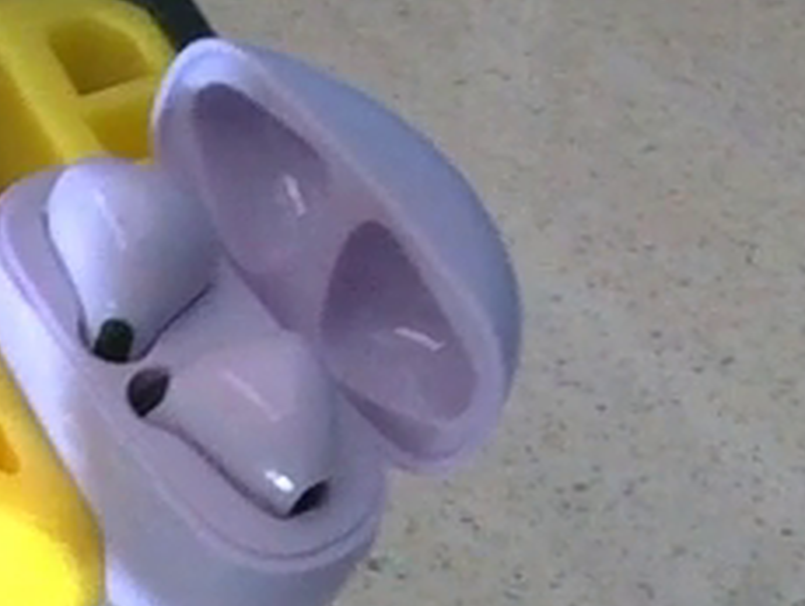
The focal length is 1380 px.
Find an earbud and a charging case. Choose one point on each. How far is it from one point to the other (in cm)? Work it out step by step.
Earbud: at (138, 246), depth: about 12.1 cm
Charging case: at (362, 250), depth: about 12.4 cm
Offset in the image plane: about 2.0 cm
Depth offset = 12.4 - 12.1 = 0.3 cm
Total distance = sqrt(offset in the image plane^2 + depth offset^2) = sqrt(2.0^2 + 0.3^2) = 2.0 cm
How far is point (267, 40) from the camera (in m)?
0.66
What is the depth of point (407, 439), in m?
0.12
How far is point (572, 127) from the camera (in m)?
0.59
